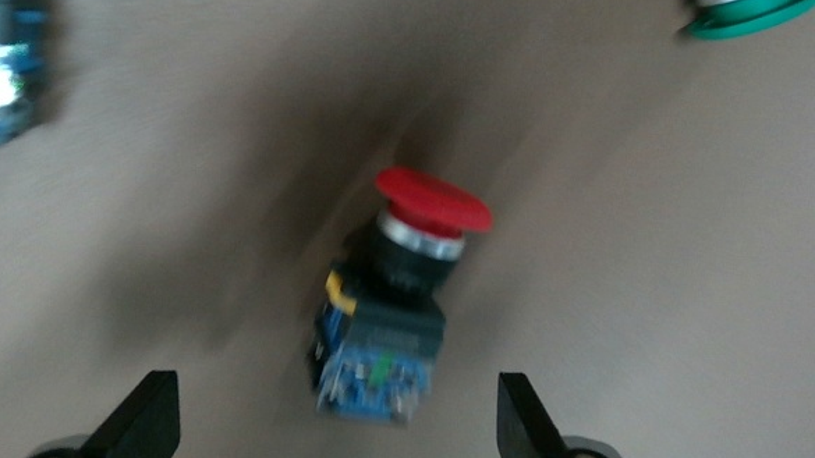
Query: What two moves in the plane normal to the approach direction would put the TCP in line with the red button seen at (427,202)?
Options: left 0.026 metres, then down 0.055 metres | left 0.026 metres, then up 0.055 metres | right 0.026 metres, then up 0.055 metres | right 0.026 metres, then down 0.055 metres
Result: right 0.026 metres, then up 0.055 metres
Query: Camera-to-red button seen at (427,202) range?
Options: 0.104 metres | 0.164 metres
Result: 0.164 metres
